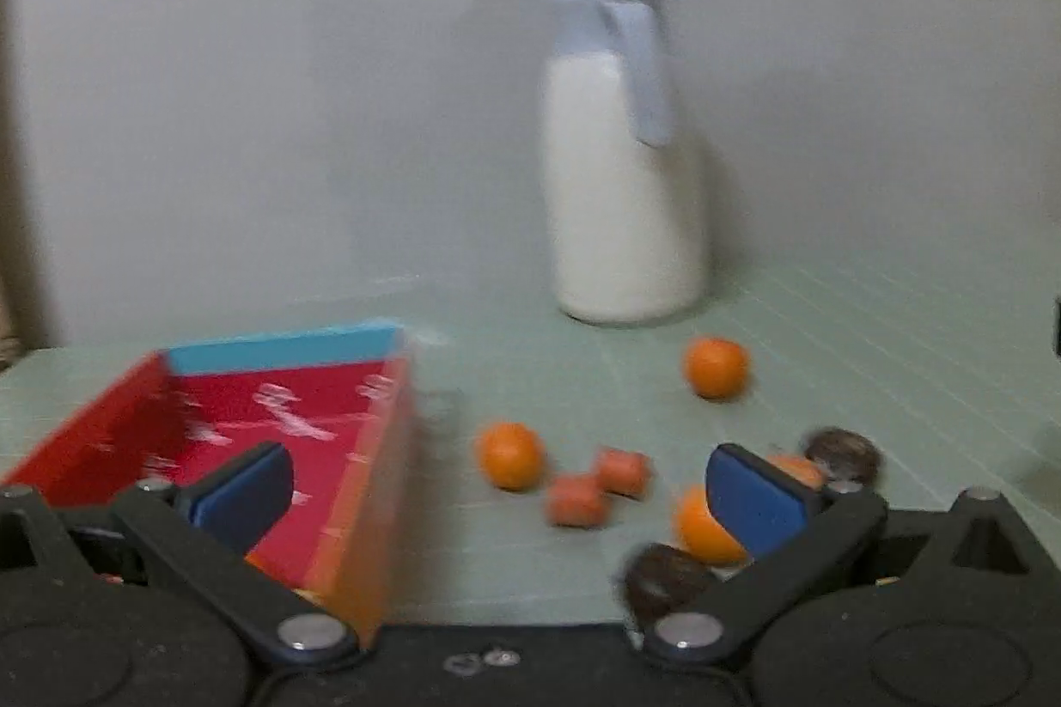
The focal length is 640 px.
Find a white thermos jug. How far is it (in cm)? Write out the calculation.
Location: (621, 157)
Edge pixels: (544, 158), (696, 143)
Apparent size = √((696 - 544)² + (158 - 143)²) = 153 px
Physical size ≈ 11.9 cm
Distance = focal length · physical size / apparent size = 640 · 11.9 / 153 = 49.8 cm
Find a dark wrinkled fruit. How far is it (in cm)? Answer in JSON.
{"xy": [845, 456], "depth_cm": 23.9}
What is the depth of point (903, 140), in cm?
60.7
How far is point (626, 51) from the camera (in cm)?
40.4
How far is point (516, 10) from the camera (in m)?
0.575
